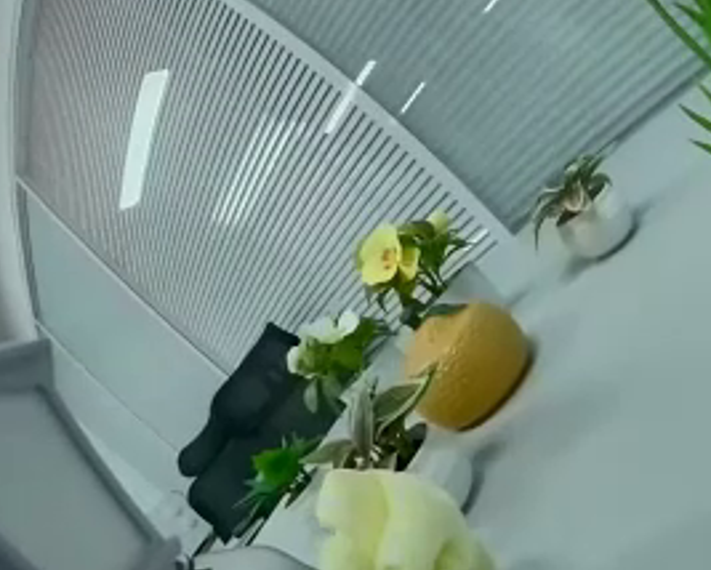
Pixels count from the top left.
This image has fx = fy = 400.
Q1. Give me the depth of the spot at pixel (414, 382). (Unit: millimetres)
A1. 188 mm.

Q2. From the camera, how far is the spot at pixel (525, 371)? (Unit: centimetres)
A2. 25.9 cm.

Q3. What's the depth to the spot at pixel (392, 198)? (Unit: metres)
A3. 0.876 m.

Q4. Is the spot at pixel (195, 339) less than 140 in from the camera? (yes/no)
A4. Yes.

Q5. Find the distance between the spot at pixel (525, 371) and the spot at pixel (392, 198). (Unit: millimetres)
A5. 665 mm.

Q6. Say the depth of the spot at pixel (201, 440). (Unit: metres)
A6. 1.551 m.

